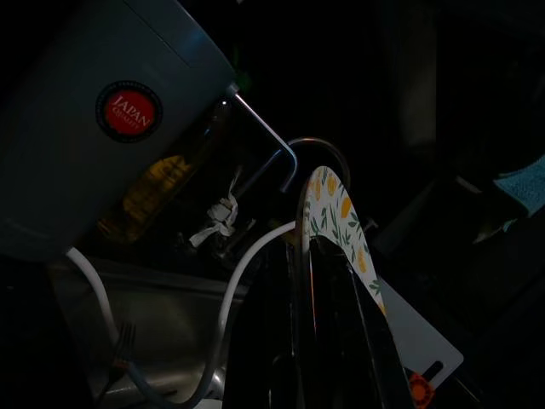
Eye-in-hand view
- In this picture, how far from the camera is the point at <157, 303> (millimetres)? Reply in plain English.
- From the lens, the point at <157, 303> is about 496 millimeters away.
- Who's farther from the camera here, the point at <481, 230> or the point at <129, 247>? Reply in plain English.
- Checking the point at <481, 230> against the point at <129, 247>, the farther from the camera turns out to be the point at <481, 230>.
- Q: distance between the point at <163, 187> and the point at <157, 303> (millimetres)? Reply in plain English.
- The distance of the point at <163, 187> from the point at <157, 303> is about 185 millimeters.
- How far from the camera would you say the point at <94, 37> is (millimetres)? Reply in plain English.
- The point at <94, 37> appears at a camera distance of 228 millimeters.
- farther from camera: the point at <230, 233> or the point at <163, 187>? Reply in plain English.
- Of the point at <230, 233> and the point at <163, 187>, the more distant from the viewpoint is the point at <230, 233>.
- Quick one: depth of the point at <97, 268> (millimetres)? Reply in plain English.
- Relative to the camera, the point at <97, 268> sits at a depth of 397 millimeters.
